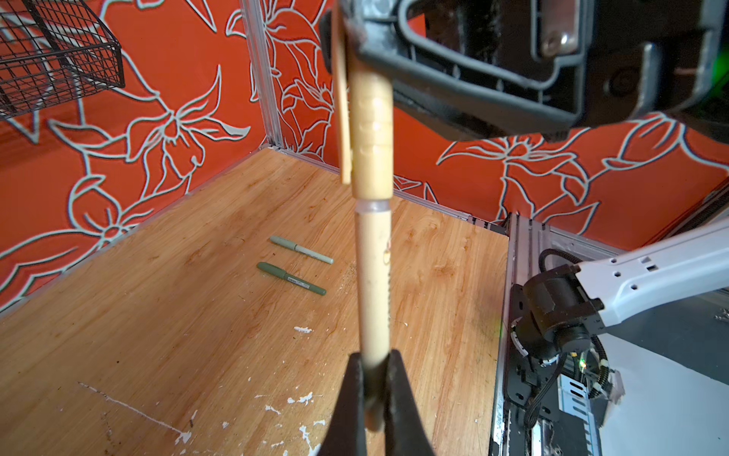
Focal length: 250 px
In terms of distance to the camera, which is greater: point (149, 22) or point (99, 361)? Point (149, 22) lies farther out.
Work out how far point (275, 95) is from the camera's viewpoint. It's roughly 30.0 in from the lens.
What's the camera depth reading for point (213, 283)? The depth is 17.9 in.
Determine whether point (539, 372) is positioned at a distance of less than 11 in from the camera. no
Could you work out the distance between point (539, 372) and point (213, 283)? That's roughly 21.6 in.
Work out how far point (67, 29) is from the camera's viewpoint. It's roughly 14.8 in from the lens.
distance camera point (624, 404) Approximately 14.4 in.
